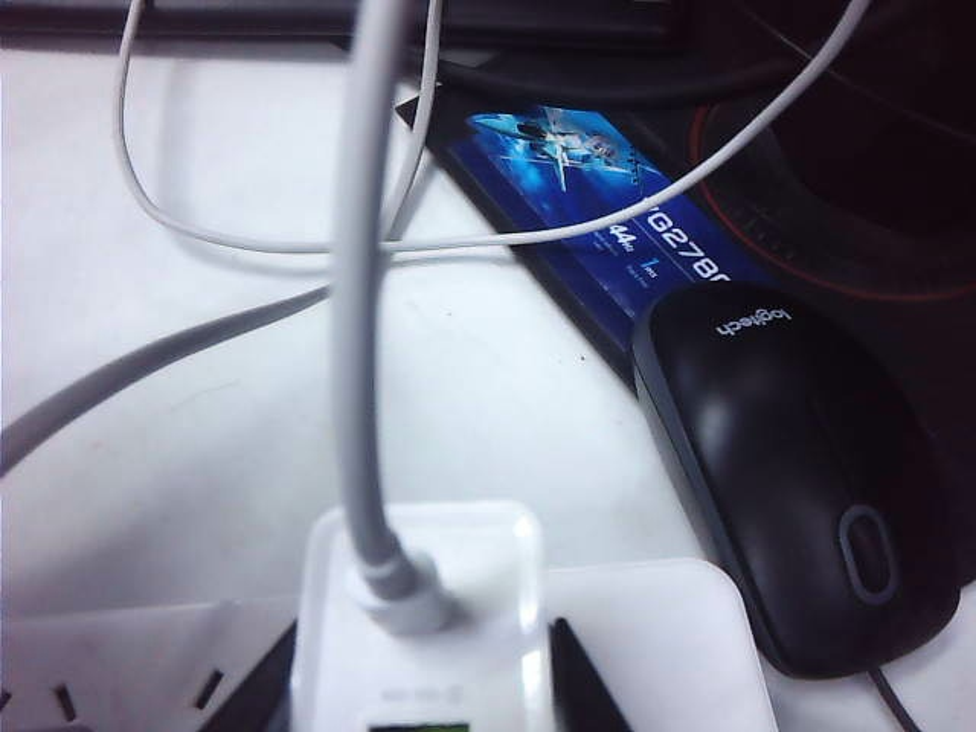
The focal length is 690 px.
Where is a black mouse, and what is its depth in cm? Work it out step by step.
Location: (804, 456)
Opposite edges: (726, 283), (887, 660)
Apparent size = √((887 − 726)² + (660 − 283)²) = 410 px
Actual size ≈ 9.2 cm
Distance from the camera = focal length × actual size ÷ apparent size = 690 × 9.2 ÷ 410 = 15.5 cm
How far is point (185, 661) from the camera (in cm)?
13.3
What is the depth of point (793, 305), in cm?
17.5
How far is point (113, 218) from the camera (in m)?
0.218
